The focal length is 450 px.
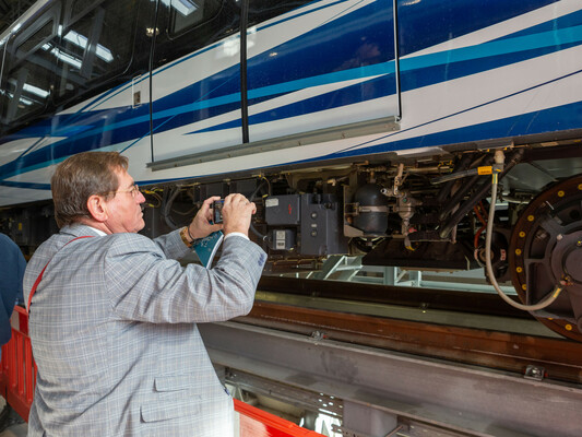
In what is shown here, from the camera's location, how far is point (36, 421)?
1561mm

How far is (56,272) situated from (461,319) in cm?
243

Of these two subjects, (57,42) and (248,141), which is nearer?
(248,141)

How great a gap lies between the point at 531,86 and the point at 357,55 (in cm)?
85

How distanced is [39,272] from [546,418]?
2.10 m

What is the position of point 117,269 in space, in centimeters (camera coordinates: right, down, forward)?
(-50, 15, 130)

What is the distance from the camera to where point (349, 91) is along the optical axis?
2.23 m

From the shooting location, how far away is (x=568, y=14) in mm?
1577

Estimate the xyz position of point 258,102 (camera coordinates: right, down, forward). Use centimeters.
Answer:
(-19, -69, 266)

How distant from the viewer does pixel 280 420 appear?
6.08 ft

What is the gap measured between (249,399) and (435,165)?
2192 mm

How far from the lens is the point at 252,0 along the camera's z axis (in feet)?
8.89

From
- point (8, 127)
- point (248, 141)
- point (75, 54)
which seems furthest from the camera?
point (8, 127)

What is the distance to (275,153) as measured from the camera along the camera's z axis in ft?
8.40

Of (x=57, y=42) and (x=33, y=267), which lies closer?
(x=33, y=267)

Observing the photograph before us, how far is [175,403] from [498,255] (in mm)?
1843

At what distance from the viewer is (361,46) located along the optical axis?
218cm

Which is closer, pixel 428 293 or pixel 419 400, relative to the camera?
pixel 419 400

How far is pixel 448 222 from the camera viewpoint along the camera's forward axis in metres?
2.30

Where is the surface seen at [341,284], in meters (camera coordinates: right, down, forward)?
(0.45, 0.60, 4.05)

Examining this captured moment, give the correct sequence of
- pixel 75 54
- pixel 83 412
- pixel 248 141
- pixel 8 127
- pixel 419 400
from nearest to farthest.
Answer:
1. pixel 83 412
2. pixel 419 400
3. pixel 248 141
4. pixel 75 54
5. pixel 8 127

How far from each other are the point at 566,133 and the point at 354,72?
1.00m

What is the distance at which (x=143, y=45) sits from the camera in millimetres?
3479
